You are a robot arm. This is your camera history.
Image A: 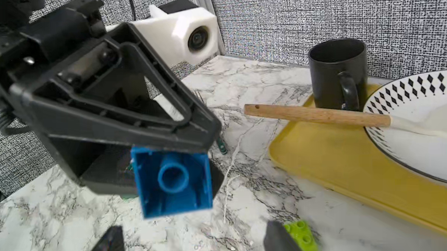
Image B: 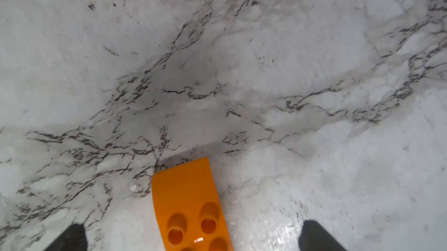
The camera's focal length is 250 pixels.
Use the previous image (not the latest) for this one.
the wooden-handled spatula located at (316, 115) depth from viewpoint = 0.324 m
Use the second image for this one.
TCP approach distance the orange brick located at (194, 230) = 0.019 m
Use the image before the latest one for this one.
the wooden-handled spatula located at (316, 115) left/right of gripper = right
